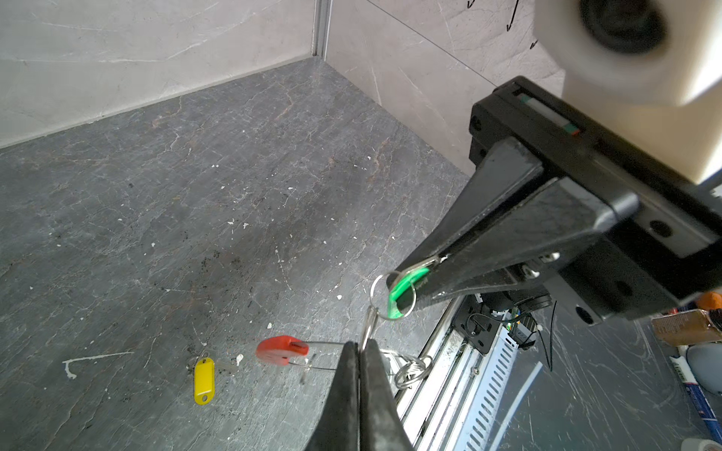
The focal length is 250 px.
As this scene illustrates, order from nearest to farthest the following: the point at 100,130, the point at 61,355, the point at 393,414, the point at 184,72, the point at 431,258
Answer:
1. the point at 393,414
2. the point at 431,258
3. the point at 61,355
4. the point at 100,130
5. the point at 184,72

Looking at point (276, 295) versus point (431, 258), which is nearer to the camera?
point (431, 258)

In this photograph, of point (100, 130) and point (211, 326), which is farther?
point (100, 130)

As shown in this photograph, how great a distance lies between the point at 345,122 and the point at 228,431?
0.600 m

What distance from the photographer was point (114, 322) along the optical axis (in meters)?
0.333

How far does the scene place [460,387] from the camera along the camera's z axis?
15.40 inches

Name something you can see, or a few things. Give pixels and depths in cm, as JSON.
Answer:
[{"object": "dark bench", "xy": [195, 195], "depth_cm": 45.4}, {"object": "green-tagged key", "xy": [404, 286], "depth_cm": 10.6}, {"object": "yellow-tagged key", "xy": [204, 380], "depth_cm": 32.0}]

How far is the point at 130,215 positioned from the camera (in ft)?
1.340

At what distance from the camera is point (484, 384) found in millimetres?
401

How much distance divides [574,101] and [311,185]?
468 mm

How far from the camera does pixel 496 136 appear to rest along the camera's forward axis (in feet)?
0.380

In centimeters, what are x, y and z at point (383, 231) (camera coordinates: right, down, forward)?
(4.6, 3.4, 51.1)

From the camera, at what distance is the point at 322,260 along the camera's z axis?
1.468 ft

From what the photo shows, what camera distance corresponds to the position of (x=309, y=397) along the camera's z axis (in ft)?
1.117

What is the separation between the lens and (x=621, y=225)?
9.4cm

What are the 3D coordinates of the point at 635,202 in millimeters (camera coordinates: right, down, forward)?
(87, -3, 80)

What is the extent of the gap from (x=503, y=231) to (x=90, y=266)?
1.692 ft

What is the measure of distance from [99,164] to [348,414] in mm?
603
